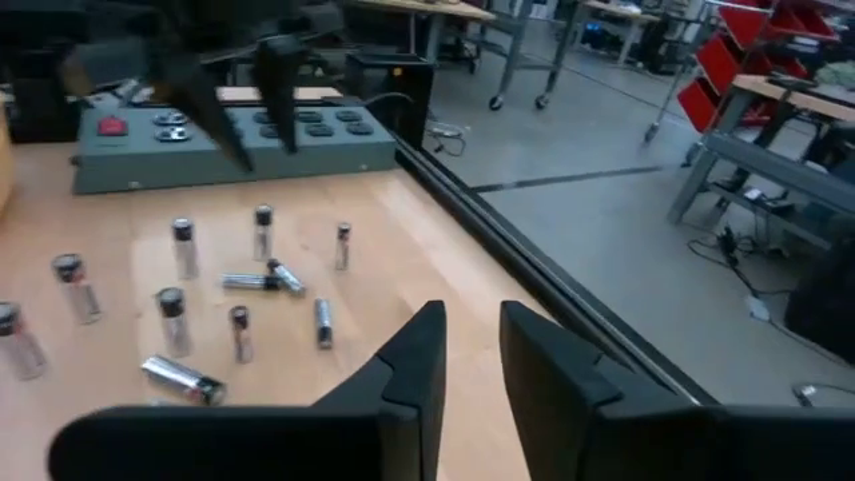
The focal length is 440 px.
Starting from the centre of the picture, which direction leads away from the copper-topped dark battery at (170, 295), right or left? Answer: Right.
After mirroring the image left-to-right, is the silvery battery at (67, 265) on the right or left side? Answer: Right.
